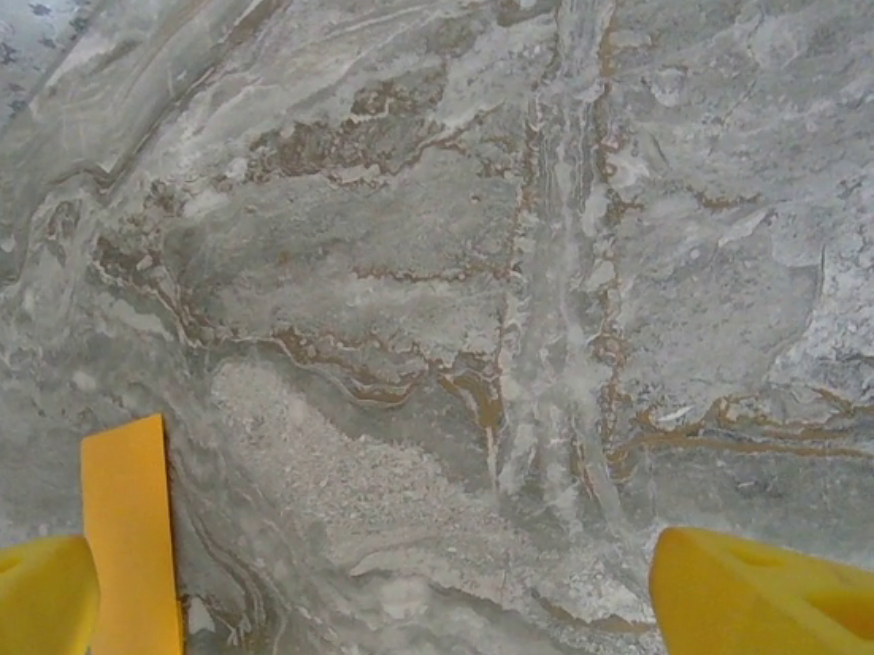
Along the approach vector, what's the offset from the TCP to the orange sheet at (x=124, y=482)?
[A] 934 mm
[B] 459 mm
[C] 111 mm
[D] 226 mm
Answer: [D]
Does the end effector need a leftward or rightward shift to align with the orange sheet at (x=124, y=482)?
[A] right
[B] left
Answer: [B]
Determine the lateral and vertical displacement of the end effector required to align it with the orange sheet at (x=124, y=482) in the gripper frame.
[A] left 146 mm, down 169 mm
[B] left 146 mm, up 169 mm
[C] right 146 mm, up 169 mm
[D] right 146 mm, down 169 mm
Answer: [A]
